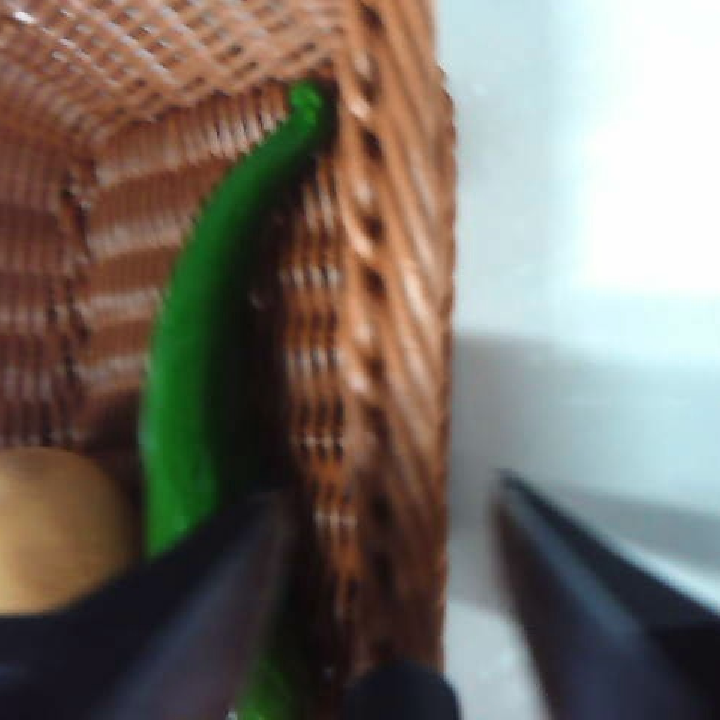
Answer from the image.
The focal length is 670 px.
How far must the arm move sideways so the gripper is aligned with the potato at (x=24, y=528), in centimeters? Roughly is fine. Roughly 9 centimeters left for the potato at (x=24, y=528).
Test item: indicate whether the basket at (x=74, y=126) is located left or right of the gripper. I'm going with left.
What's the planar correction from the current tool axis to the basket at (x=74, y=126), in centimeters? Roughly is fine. It's 11 centimeters left and 6 centimeters up in the gripper's frame.
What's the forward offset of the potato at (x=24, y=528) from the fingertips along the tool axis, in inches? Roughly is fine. About 1 inch, forward only.
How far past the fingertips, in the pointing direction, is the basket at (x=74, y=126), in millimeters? 135 millimeters along the approach axis.
